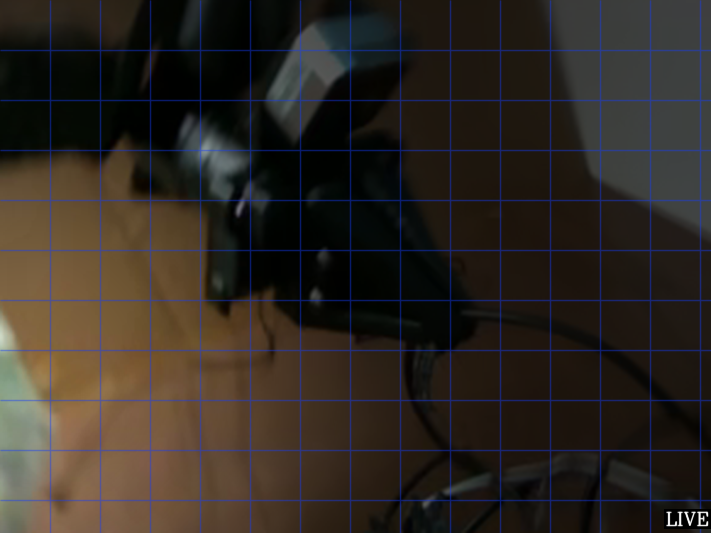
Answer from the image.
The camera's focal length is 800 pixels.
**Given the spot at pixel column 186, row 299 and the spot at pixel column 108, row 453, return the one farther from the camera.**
The spot at pixel column 186, row 299.

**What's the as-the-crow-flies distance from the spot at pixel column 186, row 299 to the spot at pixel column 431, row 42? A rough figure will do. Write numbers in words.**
Four hundred sixty-six millimetres.

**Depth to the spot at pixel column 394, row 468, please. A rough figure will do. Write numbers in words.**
Seven hundred two millimetres.

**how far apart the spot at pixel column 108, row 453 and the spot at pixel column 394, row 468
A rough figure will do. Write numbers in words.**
Three hundred eighty-seven millimetres.

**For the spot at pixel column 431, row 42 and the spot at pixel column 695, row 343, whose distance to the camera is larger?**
The spot at pixel column 431, row 42.

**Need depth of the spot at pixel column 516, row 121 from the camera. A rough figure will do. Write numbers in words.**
One thousand seventy-five millimetres.

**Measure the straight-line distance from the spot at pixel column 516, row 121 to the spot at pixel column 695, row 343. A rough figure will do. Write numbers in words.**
Four hundred sixty-four millimetres.

